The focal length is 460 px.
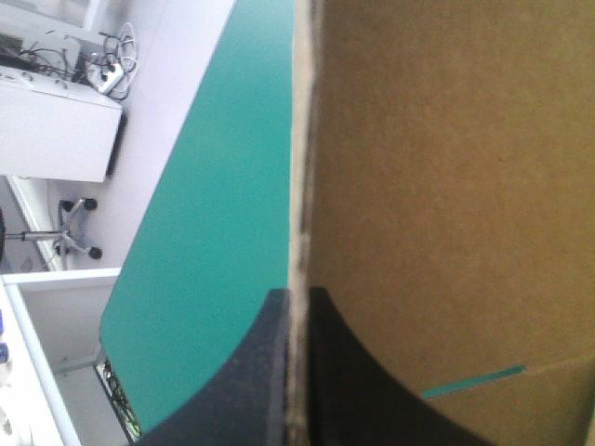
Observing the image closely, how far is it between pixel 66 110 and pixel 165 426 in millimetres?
2270

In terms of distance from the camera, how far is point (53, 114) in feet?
6.681

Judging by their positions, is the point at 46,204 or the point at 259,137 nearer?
the point at 259,137

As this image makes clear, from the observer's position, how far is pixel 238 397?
7.1 cm

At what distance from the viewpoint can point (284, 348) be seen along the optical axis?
8.7 centimetres

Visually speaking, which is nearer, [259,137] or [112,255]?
[259,137]

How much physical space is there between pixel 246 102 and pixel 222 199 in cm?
10.2

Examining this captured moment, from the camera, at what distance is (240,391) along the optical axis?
72mm

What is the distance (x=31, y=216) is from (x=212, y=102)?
9.685ft

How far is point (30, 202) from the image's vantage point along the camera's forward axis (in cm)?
299.1

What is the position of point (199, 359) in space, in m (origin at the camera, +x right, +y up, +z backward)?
(-0.099, -0.167, -0.484)

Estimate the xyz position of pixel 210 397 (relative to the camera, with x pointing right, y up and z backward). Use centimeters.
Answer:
(-1.3, -3.0, -7.1)

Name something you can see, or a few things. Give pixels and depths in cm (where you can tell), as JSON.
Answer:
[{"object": "teal-green cover", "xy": [222, 185], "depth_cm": 48.0}, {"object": "box", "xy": [446, 185]}]

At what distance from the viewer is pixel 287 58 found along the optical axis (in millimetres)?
428

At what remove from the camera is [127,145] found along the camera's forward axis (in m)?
2.297

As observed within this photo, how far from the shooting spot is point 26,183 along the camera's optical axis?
2984 millimetres

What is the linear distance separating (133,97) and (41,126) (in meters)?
0.453

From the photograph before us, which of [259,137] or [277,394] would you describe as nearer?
[277,394]
